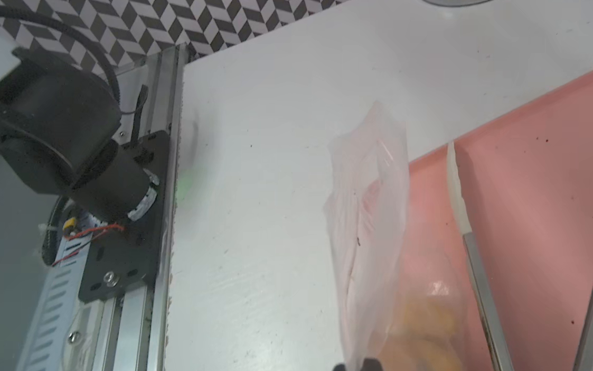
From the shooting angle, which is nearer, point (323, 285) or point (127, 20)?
point (323, 285)

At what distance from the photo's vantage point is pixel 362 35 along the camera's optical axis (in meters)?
0.476

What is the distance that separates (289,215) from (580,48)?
0.344 m

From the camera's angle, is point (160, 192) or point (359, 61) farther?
point (359, 61)

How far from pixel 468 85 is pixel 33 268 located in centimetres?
47.7

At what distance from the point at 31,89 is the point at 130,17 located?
32.1 cm

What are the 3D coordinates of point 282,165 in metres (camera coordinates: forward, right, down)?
(0.368, -0.011, -0.019)

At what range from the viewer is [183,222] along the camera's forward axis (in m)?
0.360

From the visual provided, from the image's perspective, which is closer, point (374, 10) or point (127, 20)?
point (374, 10)

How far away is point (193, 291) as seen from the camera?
12.21 inches

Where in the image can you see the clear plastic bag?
(372, 235)

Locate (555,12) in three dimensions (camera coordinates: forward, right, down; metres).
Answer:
(0.392, 0.308, -0.192)

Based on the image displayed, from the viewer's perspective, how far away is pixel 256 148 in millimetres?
394

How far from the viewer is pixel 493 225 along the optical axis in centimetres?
25.9

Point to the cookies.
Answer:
[427, 339]

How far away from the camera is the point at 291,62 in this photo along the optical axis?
0.481m

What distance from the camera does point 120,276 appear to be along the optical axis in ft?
1.093

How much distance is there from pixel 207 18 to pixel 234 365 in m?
0.479

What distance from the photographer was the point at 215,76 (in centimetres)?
51.1
